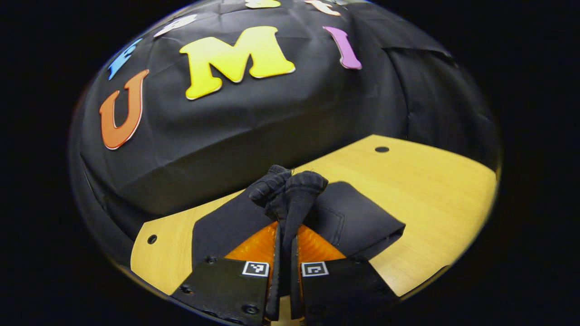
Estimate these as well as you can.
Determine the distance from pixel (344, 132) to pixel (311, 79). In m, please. About 0.233 m
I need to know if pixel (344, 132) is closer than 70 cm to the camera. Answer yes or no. Yes
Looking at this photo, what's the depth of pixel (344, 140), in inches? About 18.9 in
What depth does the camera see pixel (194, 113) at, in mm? About 281 mm
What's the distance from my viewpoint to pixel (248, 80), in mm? About 308 mm
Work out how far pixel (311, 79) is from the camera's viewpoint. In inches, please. About 13.8 in
